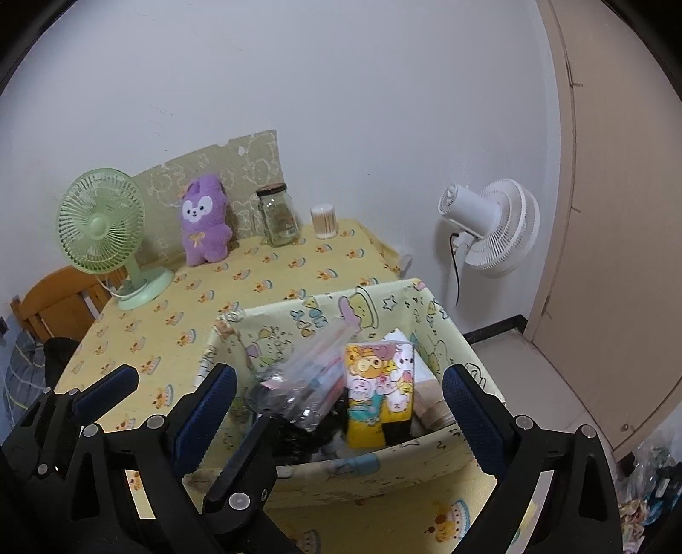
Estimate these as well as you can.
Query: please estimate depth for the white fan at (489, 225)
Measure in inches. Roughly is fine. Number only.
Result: 23
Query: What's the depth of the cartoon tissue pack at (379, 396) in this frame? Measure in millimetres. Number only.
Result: 166
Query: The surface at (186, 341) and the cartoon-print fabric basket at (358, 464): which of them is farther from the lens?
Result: surface at (186, 341)
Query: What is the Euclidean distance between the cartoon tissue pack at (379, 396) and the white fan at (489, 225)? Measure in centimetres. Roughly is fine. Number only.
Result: 62
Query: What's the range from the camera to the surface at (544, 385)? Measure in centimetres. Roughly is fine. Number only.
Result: 89
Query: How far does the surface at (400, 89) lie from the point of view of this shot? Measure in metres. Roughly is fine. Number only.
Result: 0.54
